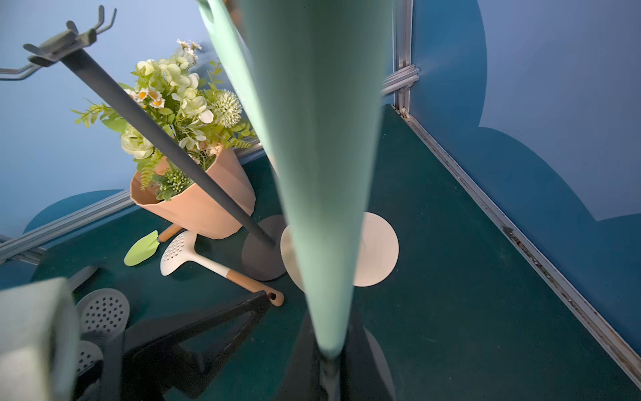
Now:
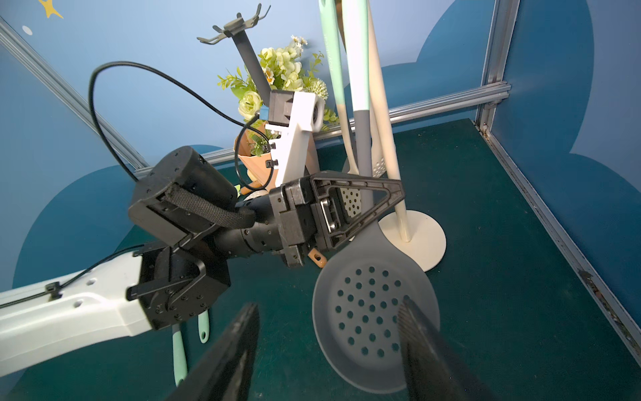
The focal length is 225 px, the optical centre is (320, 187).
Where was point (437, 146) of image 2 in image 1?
hidden
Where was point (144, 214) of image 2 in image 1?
moved
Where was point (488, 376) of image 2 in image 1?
[463, 362]
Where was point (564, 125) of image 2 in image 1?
[471, 102]
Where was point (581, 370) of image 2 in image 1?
[529, 324]
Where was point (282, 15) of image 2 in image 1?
[157, 14]
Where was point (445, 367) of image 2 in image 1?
on the gripper
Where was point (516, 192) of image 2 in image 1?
[443, 169]
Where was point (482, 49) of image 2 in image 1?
[387, 35]
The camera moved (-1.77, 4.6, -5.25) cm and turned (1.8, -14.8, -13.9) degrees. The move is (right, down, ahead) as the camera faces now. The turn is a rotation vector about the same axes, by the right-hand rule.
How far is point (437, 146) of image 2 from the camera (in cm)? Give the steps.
Match in image 1: hidden, so can't triangulate
Depth ≈ 59.8 cm
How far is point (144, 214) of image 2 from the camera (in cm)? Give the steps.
Match in image 1: it moved, so can't triangulate
Depth ≈ 19.6 cm
